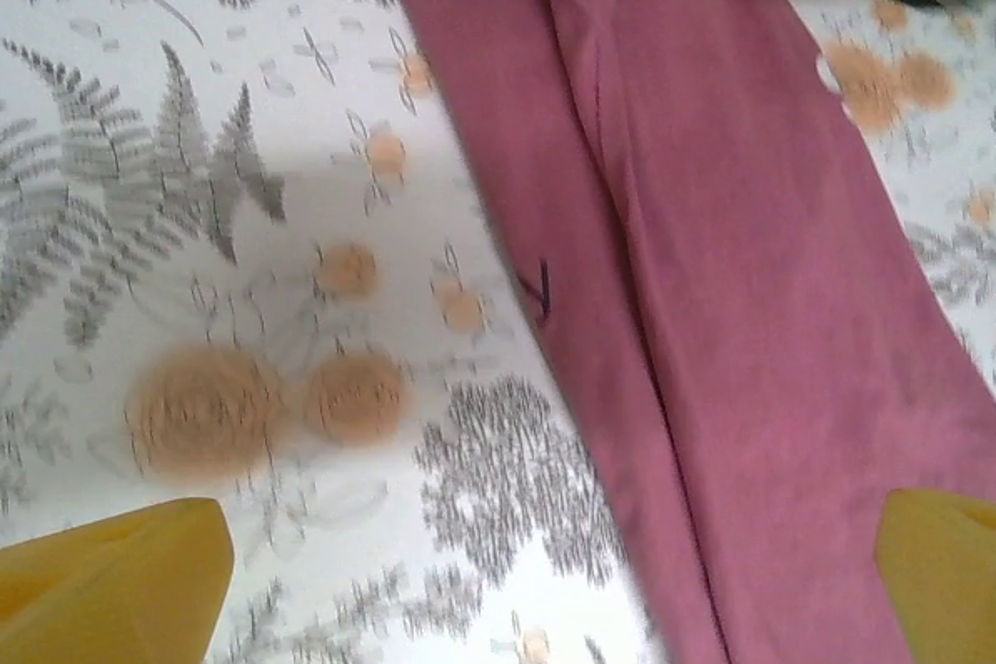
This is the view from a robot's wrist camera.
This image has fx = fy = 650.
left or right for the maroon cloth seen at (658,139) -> Right
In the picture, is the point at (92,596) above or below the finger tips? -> Below
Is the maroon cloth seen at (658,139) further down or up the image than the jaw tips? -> Up
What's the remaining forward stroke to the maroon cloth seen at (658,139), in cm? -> 17.1 cm
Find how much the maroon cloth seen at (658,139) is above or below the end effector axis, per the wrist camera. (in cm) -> 1.6 cm up
